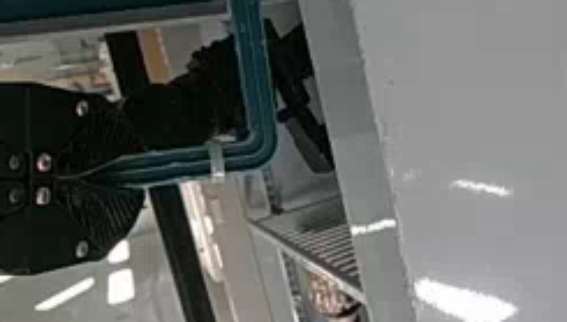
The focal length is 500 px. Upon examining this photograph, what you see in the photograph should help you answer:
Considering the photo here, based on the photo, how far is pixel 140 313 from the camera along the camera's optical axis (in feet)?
2.560

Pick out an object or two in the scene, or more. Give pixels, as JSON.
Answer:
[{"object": "teal handle", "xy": [248, 54]}]

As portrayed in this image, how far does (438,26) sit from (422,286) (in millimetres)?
96

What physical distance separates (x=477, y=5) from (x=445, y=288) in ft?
0.352

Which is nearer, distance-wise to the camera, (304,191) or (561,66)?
(561,66)

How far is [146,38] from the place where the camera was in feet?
2.237

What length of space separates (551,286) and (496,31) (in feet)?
0.355

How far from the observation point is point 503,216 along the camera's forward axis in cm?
19.5

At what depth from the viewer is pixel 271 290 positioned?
71.3 centimetres

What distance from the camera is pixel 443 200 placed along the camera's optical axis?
0.186 m

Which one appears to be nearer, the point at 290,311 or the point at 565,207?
the point at 565,207

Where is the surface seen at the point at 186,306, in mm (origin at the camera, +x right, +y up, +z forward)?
(-131, -198, 677)

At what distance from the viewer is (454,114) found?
0.185 m

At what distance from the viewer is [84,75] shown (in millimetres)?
712

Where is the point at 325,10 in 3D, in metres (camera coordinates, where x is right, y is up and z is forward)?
(0.016, 0.057, 0.191)

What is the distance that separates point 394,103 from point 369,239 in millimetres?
60

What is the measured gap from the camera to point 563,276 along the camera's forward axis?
0.677 feet
